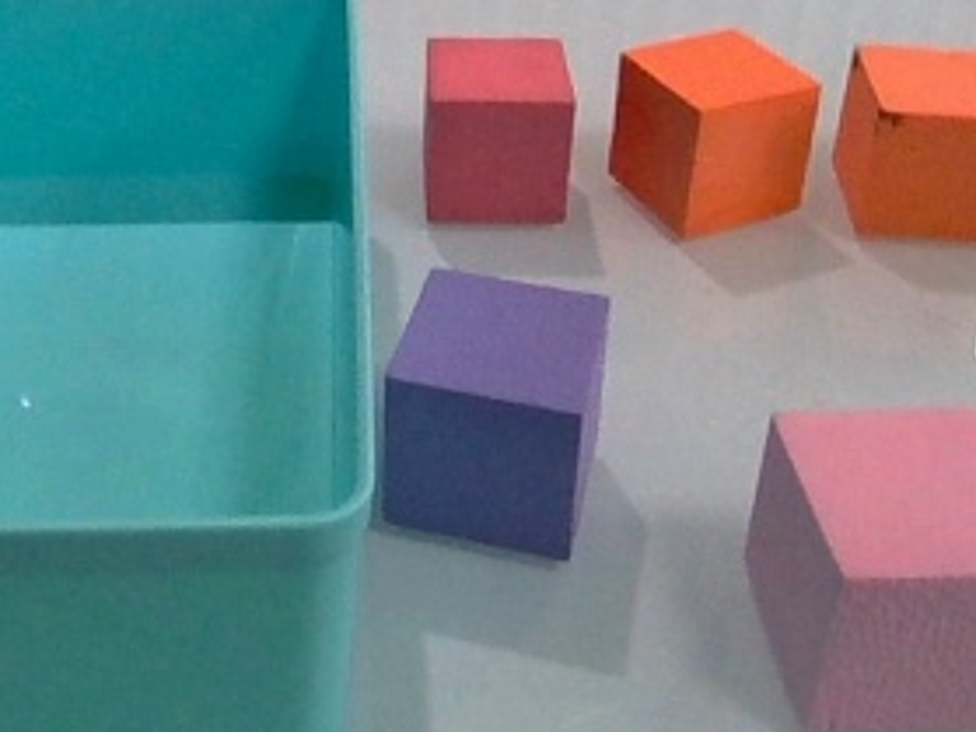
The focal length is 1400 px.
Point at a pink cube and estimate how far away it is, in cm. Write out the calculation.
Pixel: (498, 89)
Endpoints: (498, 40), (498, 222)
Size in the image = 222 - 40 = 182 px
Real size ≈ 7.7 cm
Depth = focal length × real size / size in the image = 1400 × 7.7 / 182 = 59.2 cm
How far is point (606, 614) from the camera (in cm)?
40.9
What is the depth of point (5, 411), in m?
0.492
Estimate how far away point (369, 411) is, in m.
0.325
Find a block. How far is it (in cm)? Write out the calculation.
Pixel: (900, 541)
Endpoints: (902, 411), (902, 730)
Size in the image = 730 - 411 = 319 px
Real size ≈ 8.3 cm
Depth = focal length × real size / size in the image = 1400 × 8.3 / 319 = 36.4 cm
